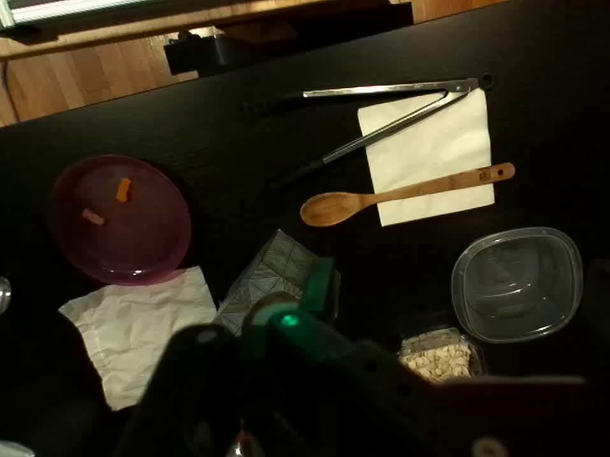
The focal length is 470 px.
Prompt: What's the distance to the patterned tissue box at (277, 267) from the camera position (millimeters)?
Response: 559mm

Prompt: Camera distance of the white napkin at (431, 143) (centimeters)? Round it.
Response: 64cm

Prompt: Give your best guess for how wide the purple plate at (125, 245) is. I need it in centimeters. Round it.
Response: 19cm

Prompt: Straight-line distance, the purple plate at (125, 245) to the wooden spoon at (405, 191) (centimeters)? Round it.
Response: 40cm

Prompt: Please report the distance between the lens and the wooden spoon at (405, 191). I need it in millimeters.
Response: 655mm

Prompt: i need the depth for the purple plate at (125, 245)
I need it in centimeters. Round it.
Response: 66cm

